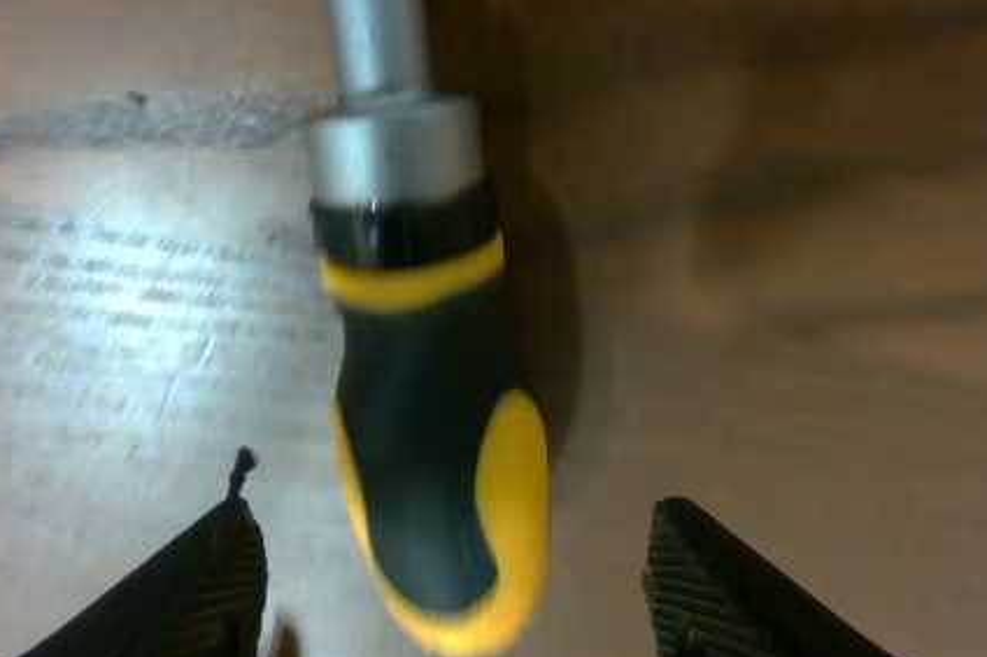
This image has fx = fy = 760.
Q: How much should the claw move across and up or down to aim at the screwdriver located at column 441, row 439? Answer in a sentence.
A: Shift it 1 millimeter left and 11 millimeters up.
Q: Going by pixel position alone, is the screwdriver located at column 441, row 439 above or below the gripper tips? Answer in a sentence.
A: In the image, the screwdriver located at column 441, row 439 is above the gripper tips.
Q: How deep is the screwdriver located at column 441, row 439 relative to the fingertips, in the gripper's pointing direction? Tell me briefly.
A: Around 10 millimeters to go.
